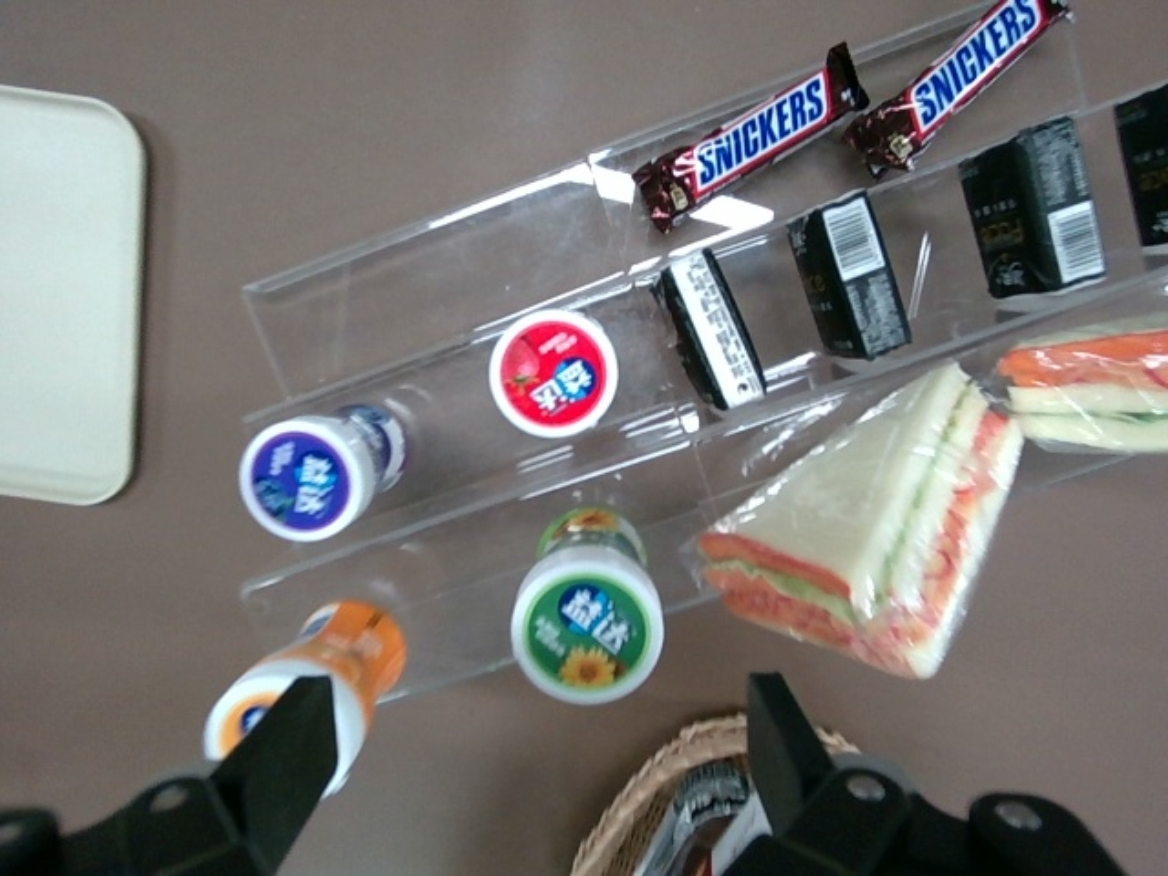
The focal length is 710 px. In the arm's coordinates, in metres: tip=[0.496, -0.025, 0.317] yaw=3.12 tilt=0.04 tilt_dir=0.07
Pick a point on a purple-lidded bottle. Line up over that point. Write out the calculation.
Purple-lidded bottle: at (311, 477)
Going straight down, the gripper lands at: (579, 549)
Offset right in the picture ~ -0.120 m
Offset up in the picture ~ 0.018 m
Picture right, in the arm's axes = (cos(yaw), sin(yaw)) = (cos(3.12), sin(3.12)) = (-1.000, 0.022)
Picture up, in the arm's axes = (-sin(yaw), cos(yaw)) = (-0.022, -1.000)
Move = offset right * picture right + offset up * picture up = -0.120 * (-1.000, 0.022) + 0.018 * (-0.022, -1.000) = (0.120, -0.021) m
Goal = tip + move = (0.496, -0.025) + (0.120, -0.021) = (0.616, -0.046) m
Distance to move = sqrt(0.120**2 + (-0.021)**2) = 0.122 m
Lined up before moving (within 0.02 m)? 0.122 >= 0.02, so no
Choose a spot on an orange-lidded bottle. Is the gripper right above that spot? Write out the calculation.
Orange-lidded bottle: at (358, 646)
Going straight down, the gripper lands at: (579, 549)
Offset right in the picture ~ -0.099 m
Offset up in the picture ~ -0.054 m
Picture right, in the arm's axes = (cos(yaw), sin(yaw)) = (cos(3.12), sin(3.12)) = (-1.000, 0.022)
Picture up, in the arm's axes = (-sin(yaw), cos(yaw)) = (-0.022, -1.000)
Move = offset right * picture right + offset up * picture up = -0.099 * (-1.000, 0.022) + (-0.054) * (-0.022, -1.000) = (0.100, 0.052) m
Goal = tip + move = (0.496, -0.025) + (0.100, 0.052) = (0.596, 0.027) m
Distance to move = sqrt(0.100**2 + 0.052**2) = 0.113 m
Lined up (within 0.02 m)? 0.113 >= 0.02, so no
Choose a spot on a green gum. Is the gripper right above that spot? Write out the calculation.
Green gum: at (588, 615)
Going straight down, the gripper lands at: (579, 549)
Offset right in the picture ~ 0.003 m
Offset up in the picture ~ -0.022 m
Picture right, in the arm's axes = (cos(yaw), sin(yaw)) = (cos(3.12), sin(3.12)) = (-1.000, 0.022)
Picture up, in the arm's axes = (-sin(yaw), cos(yaw)) = (-0.022, -1.000)
Move = offset right * picture right + offset up * picture up = 0.003 * (-1.000, 0.022) + (-0.022) * (-0.022, -1.000) = (-0.003, 0.022) m
Goal = tip + move = (0.496, -0.025) + (-0.003, 0.022) = (0.493, -0.003) m
Distance to move = sqrt((-0.003)**2 + 0.022**2) = 0.022 m
Lined up (within 0.02 m)? 0.022 >= 0.02, so no
